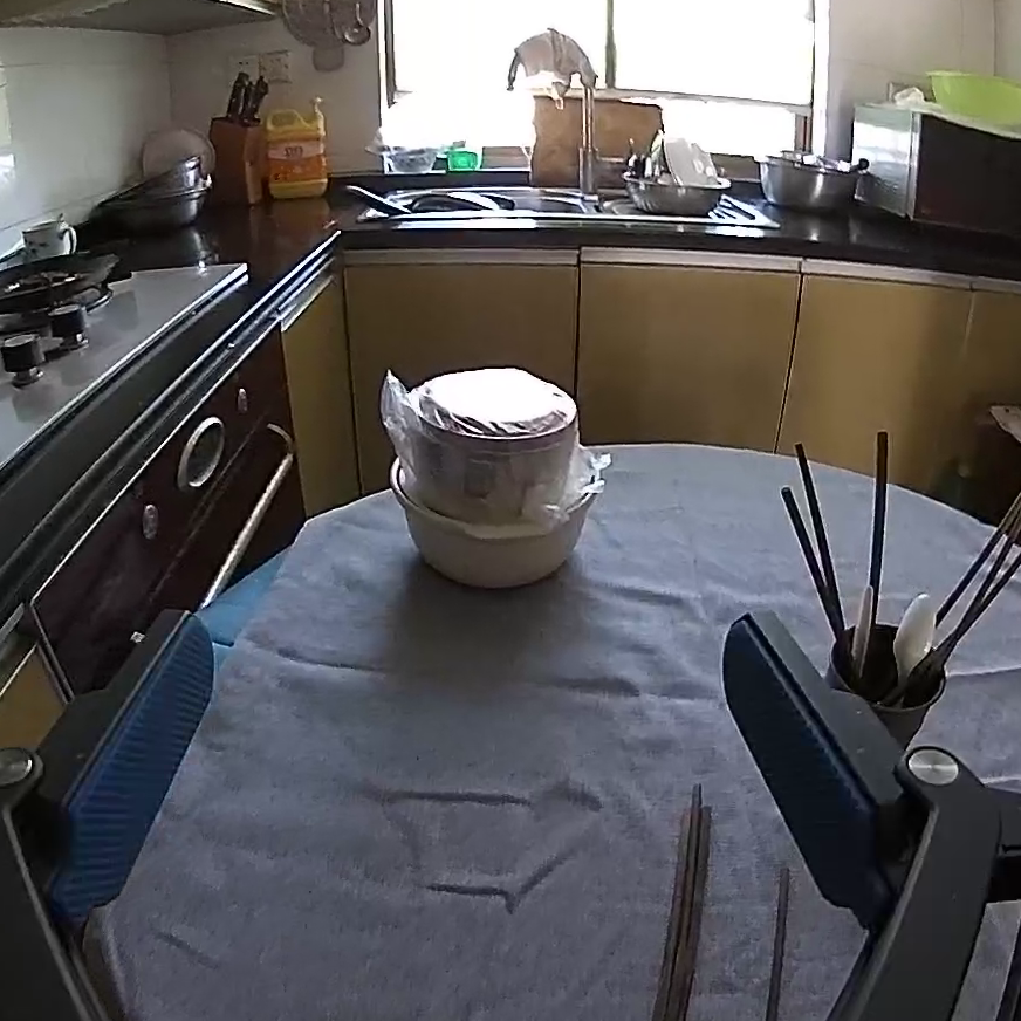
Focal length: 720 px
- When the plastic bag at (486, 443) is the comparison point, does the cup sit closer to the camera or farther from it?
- Farther.
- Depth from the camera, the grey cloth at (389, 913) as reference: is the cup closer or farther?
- Farther.
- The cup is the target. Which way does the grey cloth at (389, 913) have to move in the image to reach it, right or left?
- Left.
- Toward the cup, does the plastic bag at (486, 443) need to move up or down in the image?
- Up.
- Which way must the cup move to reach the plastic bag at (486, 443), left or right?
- Right.
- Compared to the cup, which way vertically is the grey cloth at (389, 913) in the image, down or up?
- Down.
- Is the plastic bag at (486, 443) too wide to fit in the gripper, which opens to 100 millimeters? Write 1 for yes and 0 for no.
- 1
